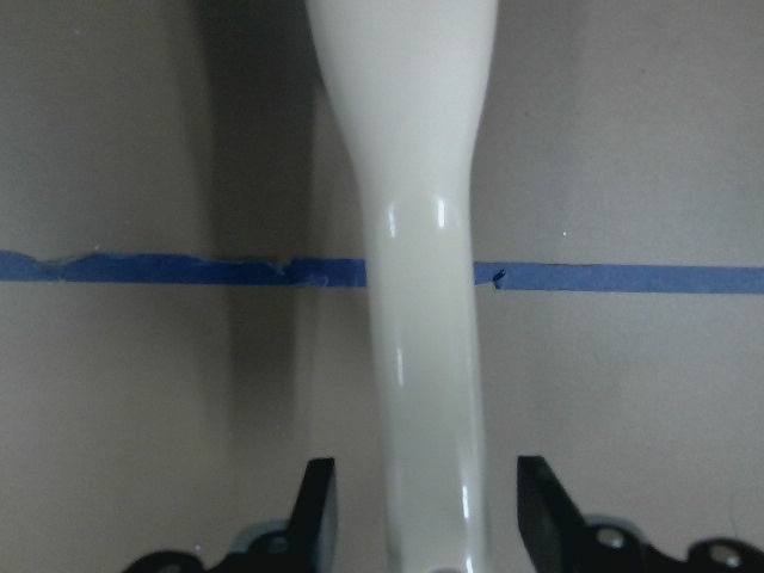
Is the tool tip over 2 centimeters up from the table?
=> Yes.
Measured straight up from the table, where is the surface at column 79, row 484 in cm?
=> Relative to the table, the height of the surface at column 79, row 484 is 0.0 centimeters.
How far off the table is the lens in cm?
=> The lens's height over the table is 16.9 centimeters.
